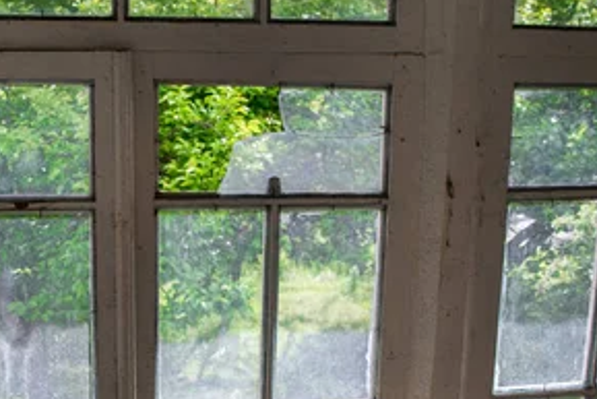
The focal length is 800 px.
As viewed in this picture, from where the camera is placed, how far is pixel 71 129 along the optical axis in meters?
1.55

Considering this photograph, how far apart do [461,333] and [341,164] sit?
465 mm

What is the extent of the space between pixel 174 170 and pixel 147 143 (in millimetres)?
80

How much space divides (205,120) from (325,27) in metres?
0.31

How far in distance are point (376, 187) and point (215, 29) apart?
0.48 meters

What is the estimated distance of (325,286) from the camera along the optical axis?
174cm

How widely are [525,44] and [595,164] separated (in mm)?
329

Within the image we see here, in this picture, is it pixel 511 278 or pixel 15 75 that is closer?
pixel 15 75

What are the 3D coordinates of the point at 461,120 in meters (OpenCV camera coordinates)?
(0.34, -0.16, 1.75)

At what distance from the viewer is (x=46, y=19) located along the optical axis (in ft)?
4.96

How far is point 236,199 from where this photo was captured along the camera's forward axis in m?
1.65

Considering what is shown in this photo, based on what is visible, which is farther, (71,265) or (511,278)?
(511,278)

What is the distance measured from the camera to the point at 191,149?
162cm

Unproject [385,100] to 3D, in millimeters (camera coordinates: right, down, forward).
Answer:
(177, -206, 1724)

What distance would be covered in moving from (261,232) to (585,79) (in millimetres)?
789

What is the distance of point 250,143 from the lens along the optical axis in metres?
1.65

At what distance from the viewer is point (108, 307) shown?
5.18 ft

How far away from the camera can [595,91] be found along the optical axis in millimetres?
1878

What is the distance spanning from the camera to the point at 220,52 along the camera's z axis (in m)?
1.61

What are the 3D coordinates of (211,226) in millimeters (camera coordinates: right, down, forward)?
(-181, 56, 1645)
